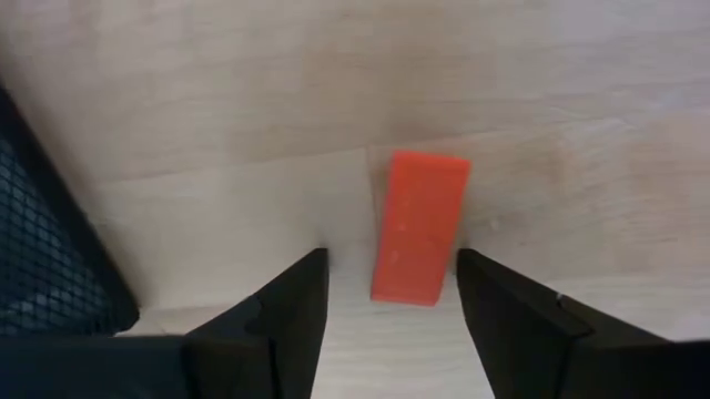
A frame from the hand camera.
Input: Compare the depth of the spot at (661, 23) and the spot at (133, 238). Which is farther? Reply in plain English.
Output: When the spot at (661, 23) and the spot at (133, 238) are compared by camera distance, the farther is the spot at (133, 238).
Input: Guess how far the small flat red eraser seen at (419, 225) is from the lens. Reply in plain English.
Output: From the lens, the small flat red eraser seen at (419, 225) is about 8.8 centimeters away.
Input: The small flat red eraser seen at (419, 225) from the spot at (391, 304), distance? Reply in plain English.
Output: In the real scene, the small flat red eraser seen at (419, 225) and the spot at (391, 304) are separated by 2.6 centimeters, point to point.
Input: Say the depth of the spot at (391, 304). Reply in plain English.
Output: The depth of the spot at (391, 304) is 10.0 centimeters.
